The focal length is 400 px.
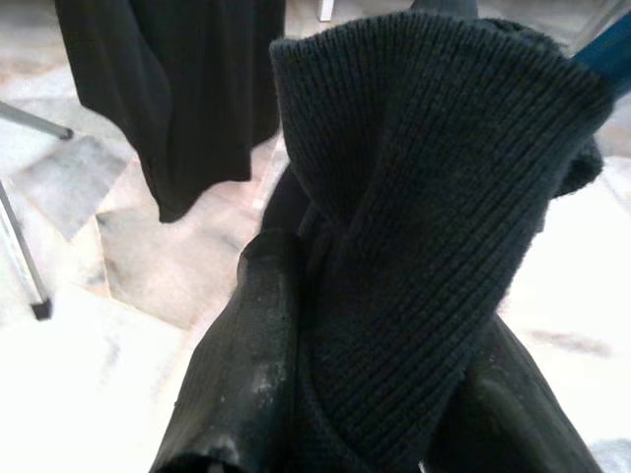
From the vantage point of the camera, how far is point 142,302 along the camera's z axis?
26.93 inches

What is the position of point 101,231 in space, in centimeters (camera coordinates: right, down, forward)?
(-40.6, -1.6, 73.9)

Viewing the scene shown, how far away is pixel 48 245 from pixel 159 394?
0.341 metres

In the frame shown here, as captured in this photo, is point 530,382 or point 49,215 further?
point 49,215

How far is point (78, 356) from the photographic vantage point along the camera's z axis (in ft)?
2.042

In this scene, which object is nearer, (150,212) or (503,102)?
(503,102)

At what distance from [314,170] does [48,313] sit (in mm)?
740

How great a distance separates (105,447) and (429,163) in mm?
690

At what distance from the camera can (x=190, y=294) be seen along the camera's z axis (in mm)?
708

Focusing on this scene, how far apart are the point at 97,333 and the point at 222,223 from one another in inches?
11.64

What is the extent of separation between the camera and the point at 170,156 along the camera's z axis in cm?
50.8

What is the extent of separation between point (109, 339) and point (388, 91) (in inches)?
27.81

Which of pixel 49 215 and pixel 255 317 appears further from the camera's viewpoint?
pixel 49 215

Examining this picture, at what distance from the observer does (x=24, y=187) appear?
758 mm

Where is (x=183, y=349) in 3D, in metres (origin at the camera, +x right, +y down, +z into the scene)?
(-0.223, 0.185, 0.662)

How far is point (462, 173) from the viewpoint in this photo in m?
0.054

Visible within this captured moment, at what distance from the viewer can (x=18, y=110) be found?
826mm

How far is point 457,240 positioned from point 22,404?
0.738 metres

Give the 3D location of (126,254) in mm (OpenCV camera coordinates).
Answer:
(-350, 28, 724)

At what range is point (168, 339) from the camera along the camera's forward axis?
2.174 feet

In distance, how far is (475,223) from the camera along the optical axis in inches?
2.09
